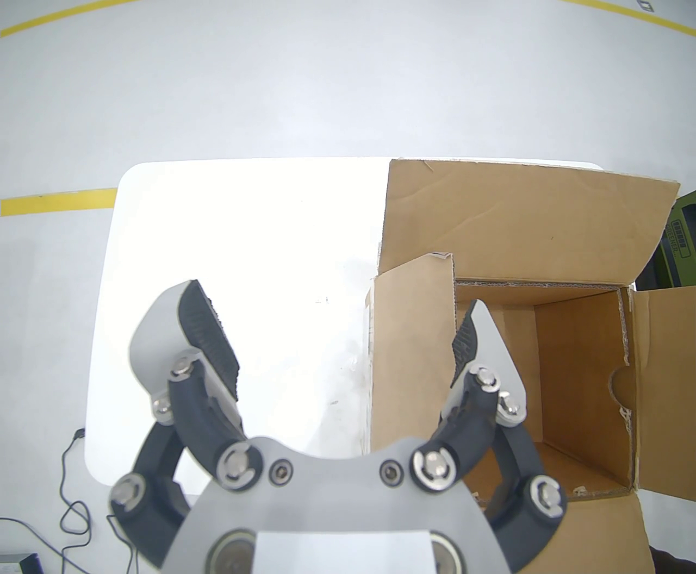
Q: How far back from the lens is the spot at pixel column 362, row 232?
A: Approx. 47.2 cm
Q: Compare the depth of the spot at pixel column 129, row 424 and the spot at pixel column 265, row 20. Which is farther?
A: The spot at pixel column 265, row 20
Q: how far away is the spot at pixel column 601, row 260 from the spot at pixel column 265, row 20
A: Approx. 193.9 cm
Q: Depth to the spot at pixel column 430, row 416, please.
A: Approx. 18.7 cm
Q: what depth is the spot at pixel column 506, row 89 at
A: Approx. 124.4 cm
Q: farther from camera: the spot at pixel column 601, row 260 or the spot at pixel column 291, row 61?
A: The spot at pixel column 291, row 61
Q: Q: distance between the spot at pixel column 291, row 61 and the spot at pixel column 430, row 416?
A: Approx. 170.5 cm
